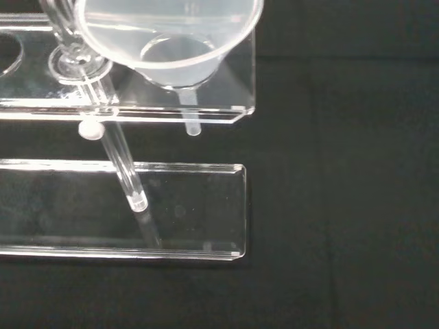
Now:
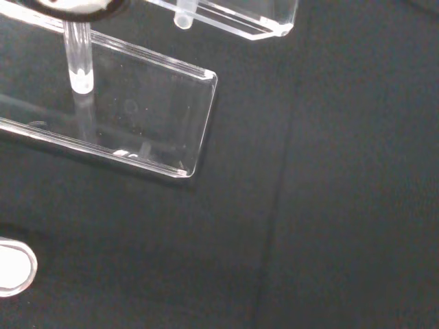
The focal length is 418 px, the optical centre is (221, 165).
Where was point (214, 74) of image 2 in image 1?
[242, 165]
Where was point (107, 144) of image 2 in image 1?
[168, 246]
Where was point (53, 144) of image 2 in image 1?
[126, 258]
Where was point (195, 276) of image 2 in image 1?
out of view
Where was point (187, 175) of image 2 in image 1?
[240, 254]
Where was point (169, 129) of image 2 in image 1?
[215, 220]
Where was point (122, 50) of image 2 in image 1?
[164, 170]
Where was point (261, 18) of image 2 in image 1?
[232, 106]
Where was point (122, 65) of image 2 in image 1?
[167, 181]
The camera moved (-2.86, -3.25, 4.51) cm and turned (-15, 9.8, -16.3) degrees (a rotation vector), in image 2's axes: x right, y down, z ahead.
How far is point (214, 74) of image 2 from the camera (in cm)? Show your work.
In image 1: (242, 165)
Lens distortion: small
Without the rotation = (242, 165) rotated by (15, -9.8, 16.3) degrees = (185, 50)
Shift in x = 185 − 214 = -29 px
Pixels from centre = 185 − 221 = -36 px
Depth = (focal length × move right − pixels from centre × move ahead) / shift = (418 × (-2.86) − (-36) × 4.51) / (-29) = (-1195.48 − (-162.36)) / (-29) = -1033.12 / (-29) = 35.6 cm
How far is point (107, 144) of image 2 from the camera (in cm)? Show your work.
In image 1: (168, 246)
Lens distortion: small
Without the rotation = (168, 246) rotated by (15, -9.8, 16.3) degrees = (89, 109)
Shift in y = 109 − 144 = -35 px
Pixels from centre = 109 − 165 = -56 px
Depth = (focal length × move down − pixels from centre × move ahead) / shift = (418 × (-3.25) − (-56) × 4.51) / (-35) = (-1358.5 − (-252.56)) / (-35) = -1105.94 / (-35) = 31.6 cm
